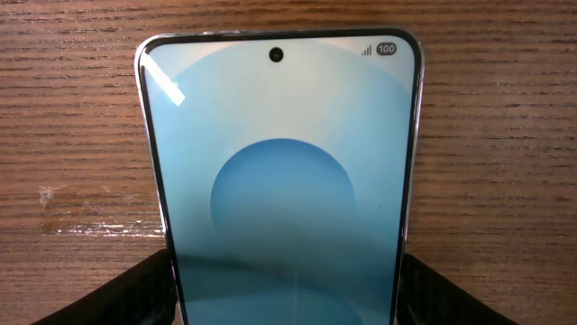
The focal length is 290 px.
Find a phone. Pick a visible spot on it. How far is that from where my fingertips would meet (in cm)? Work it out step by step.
Where the fingertips would meet: pixel (286, 267), depth ≈ 9.5 cm
Phone: pixel (281, 108), depth ≈ 7.4 cm
Forward = object depth − fingertip depth = 7.4 − 9.5 = -2.1 cm
Right of the fingertips ≈ -0.1 cm
Down from the fingertips ≈ -4.8 cm
Straight-line distance = √(forward² + right² + down²) = √((-2.1)² + (-0.1)² + (-4.8)²) = 5.2 cm
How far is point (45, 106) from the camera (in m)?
0.082
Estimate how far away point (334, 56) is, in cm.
7.1
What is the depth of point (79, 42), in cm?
7.7
